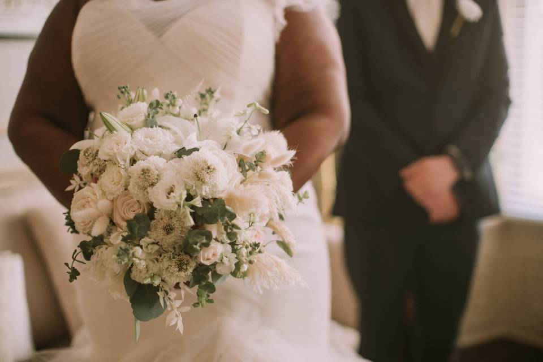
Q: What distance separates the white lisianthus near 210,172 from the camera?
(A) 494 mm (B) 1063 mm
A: B
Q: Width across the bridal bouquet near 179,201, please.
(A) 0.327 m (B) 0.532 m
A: A
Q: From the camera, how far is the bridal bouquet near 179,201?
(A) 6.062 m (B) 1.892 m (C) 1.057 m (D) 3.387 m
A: C
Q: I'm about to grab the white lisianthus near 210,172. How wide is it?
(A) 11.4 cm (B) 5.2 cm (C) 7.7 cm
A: C
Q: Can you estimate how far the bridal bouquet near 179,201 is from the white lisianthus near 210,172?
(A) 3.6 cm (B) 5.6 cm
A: B
